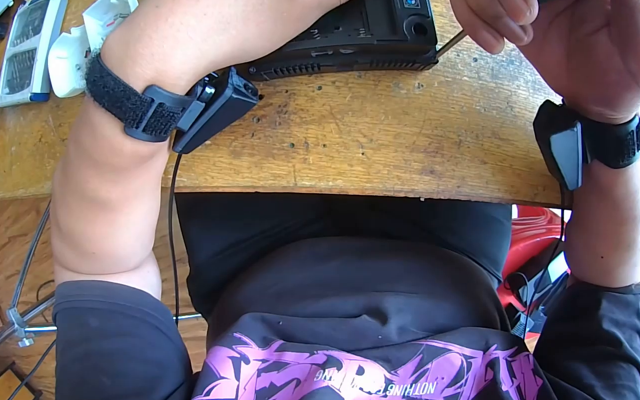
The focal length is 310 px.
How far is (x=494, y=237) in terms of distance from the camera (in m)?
0.417

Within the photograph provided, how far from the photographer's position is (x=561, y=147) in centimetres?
15.4

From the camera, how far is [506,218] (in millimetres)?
433

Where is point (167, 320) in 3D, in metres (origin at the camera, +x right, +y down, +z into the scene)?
(-0.150, 0.117, 0.259)

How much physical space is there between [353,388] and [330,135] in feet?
0.709

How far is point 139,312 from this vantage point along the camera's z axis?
0.229m

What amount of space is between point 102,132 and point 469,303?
0.383 meters

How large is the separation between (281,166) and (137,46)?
0.151 metres

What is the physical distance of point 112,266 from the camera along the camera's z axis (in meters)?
0.223

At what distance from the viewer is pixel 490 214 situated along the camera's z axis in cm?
41.5

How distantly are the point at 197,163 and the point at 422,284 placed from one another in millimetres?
256

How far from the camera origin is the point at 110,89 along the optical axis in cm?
12.7

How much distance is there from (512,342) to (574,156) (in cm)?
21.8

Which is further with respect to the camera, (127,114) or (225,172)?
(225,172)

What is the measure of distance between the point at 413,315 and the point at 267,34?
0.275m

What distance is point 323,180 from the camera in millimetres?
252

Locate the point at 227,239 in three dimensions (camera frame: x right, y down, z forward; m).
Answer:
(-0.131, 0.056, 0.421)

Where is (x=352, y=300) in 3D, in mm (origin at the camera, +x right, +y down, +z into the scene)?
(34, 99, 295)

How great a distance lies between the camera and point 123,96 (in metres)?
0.129
